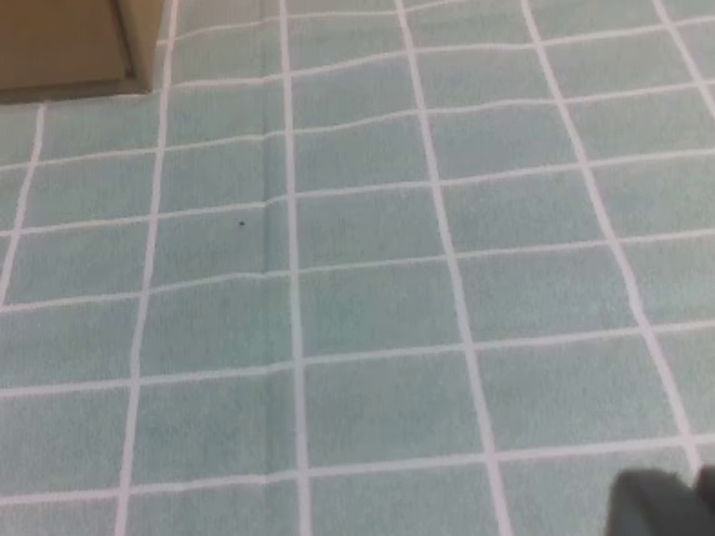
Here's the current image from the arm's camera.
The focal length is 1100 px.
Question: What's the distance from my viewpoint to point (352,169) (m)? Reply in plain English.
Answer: Looking through the camera, point (352,169) is about 0.380 m away.

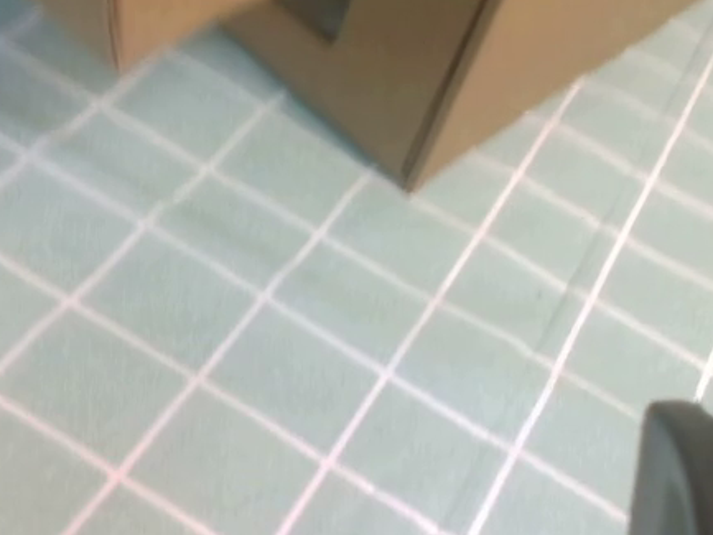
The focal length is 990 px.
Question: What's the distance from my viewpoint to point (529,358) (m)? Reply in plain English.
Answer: Looking through the camera, point (529,358) is about 0.344 m away.

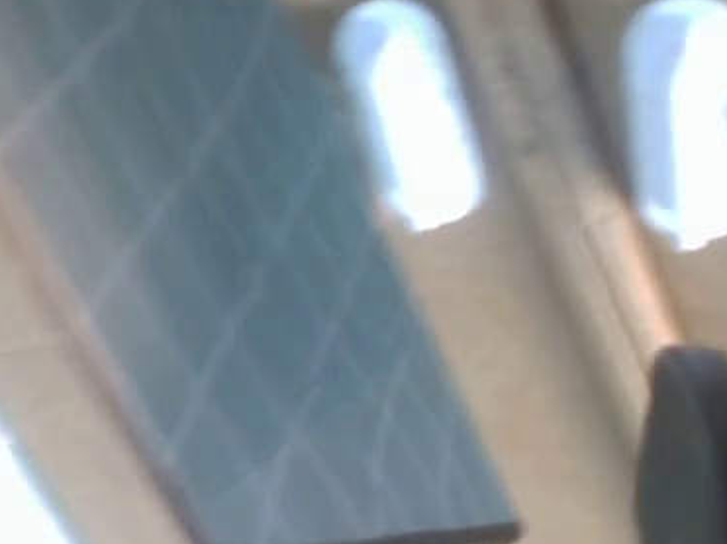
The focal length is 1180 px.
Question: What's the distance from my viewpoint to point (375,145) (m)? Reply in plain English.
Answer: Looking through the camera, point (375,145) is about 0.195 m away.

